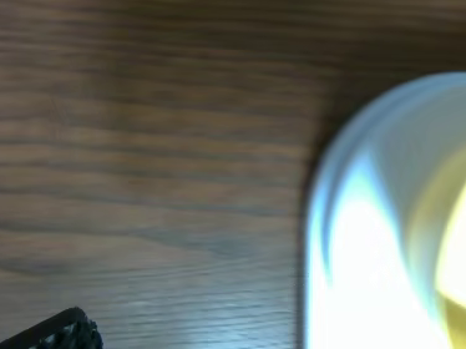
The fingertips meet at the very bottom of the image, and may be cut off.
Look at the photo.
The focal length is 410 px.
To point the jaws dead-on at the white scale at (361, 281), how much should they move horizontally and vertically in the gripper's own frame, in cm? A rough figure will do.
3 cm right; 4 cm down
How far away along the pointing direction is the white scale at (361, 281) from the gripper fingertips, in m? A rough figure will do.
Roughly 0.07 m
